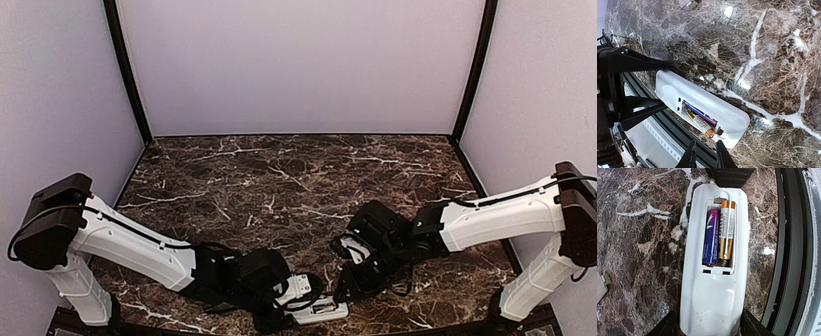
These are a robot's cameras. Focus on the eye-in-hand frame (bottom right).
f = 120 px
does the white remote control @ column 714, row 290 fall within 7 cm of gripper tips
Yes.
